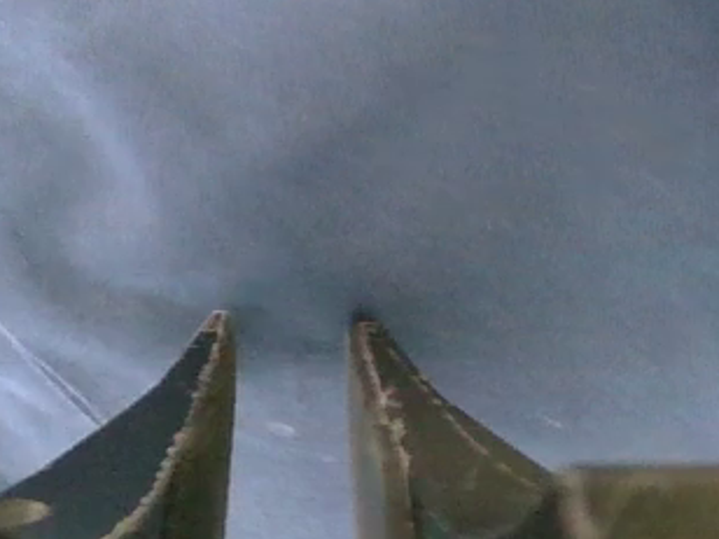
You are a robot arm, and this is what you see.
<question>Is the point at column 419, row 288 out past 310 mm from the camera?
a) No
b) Yes</question>
<answer>a) No</answer>
<question>Calculate the distance from the point at column 549, row 134 to the point at column 57, row 320.
a) 174 mm
b) 111 mm
c) 71 mm</question>
<answer>b) 111 mm</answer>
<question>Can you tell me whether the point at column 498, row 512 or the point at column 549, row 134 is closer to the camera?
a) the point at column 549, row 134
b) the point at column 498, row 512</question>
<answer>b) the point at column 498, row 512</answer>
